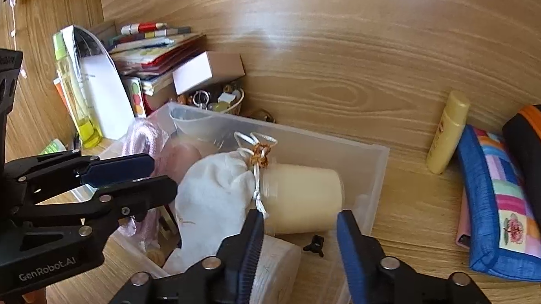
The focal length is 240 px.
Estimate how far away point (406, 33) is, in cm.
23.2
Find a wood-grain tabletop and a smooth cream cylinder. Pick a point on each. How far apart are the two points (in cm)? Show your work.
Wood-grain tabletop: at (420, 211), depth ≈ 23.3 cm
Smooth cream cylinder: at (302, 195), depth ≈ 17.6 cm
Offset in the image plane ≈ 13.1 cm
Depth offset = 23.3 - 17.6 = 5.7 cm
Distance = √(offset in the image plane² + depth offset²) = √(13.1² + 5.7²) = 14.3 cm
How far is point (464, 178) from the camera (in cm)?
21.2
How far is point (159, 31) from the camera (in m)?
0.27
